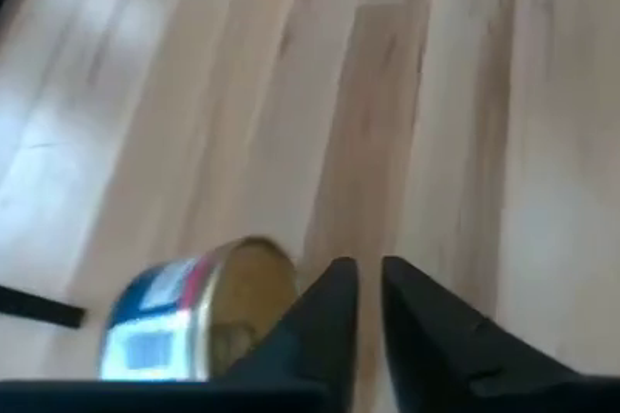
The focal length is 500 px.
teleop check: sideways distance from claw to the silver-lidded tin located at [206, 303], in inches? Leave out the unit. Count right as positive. -1.9
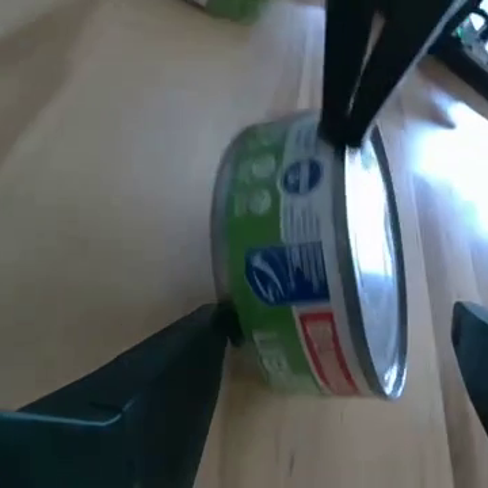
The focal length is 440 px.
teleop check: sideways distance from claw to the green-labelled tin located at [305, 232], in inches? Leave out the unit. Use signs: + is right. -0.4
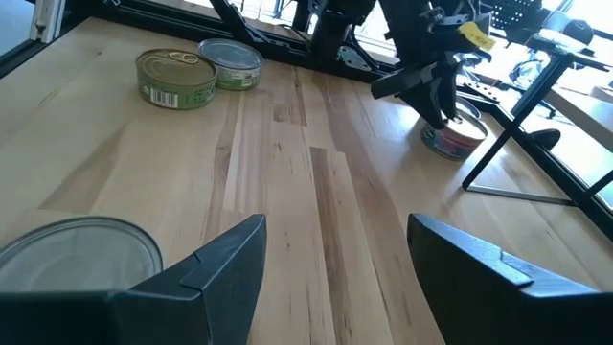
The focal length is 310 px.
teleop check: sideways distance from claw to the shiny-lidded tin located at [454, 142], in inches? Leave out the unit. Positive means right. +7.1
